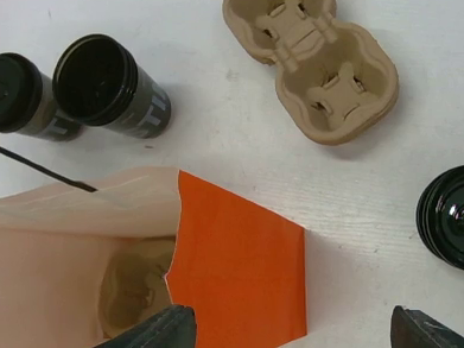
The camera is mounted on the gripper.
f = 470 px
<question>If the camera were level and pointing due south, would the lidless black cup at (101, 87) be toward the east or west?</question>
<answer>east</answer>
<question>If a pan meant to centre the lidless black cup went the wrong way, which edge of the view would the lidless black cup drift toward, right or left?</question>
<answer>left</answer>
